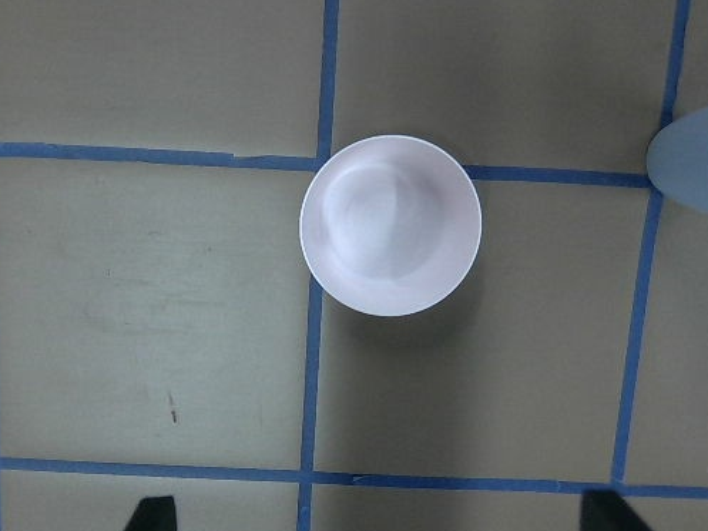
**At what distance from the camera does the spot at pixel (x=80, y=456) appear in cm? Round it. Just the number.**
50

**How far away from the viewer does the spot at pixel (x=477, y=178) sit in cm? Round it. Just the number.**
47

**Find the depth of the spot at pixel (x=171, y=182). Measure in cm. Round it. Just the number.**
46

